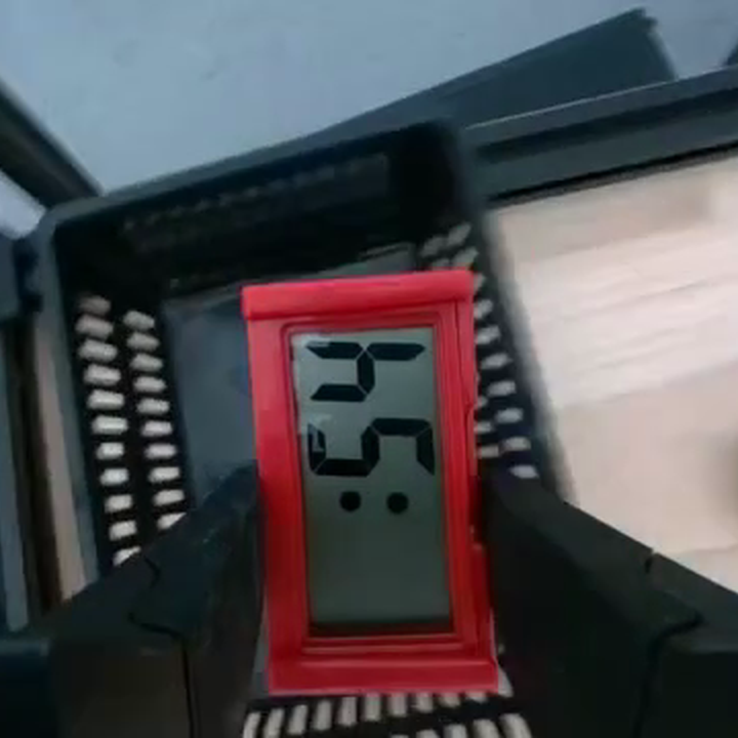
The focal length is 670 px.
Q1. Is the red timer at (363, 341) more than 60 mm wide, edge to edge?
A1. Nope

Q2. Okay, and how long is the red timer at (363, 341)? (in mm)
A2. 60 mm

